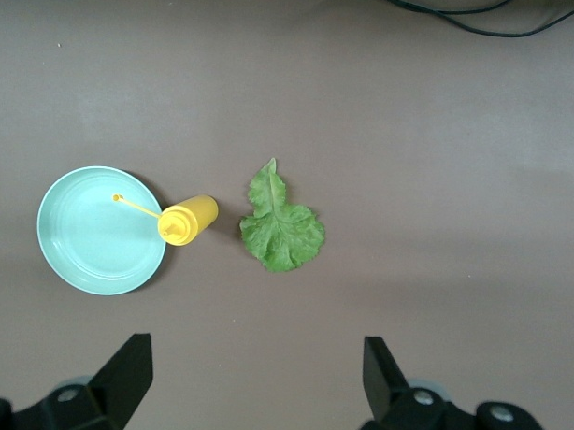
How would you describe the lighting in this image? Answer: Dim and soft, with faint shadows
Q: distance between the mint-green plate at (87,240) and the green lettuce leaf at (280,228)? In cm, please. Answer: 30.4
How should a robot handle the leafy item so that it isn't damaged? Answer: It should pinch it lightly and lift it slowly, since it looks thin and could tear or crush.
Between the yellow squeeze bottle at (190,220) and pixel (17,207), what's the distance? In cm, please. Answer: 34.9
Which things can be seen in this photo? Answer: A turquoise plate, a yellow squeeze bottle, a green leaf, a dark cable and two black gripper fingers are visible on or above a plain grey-brown surface.
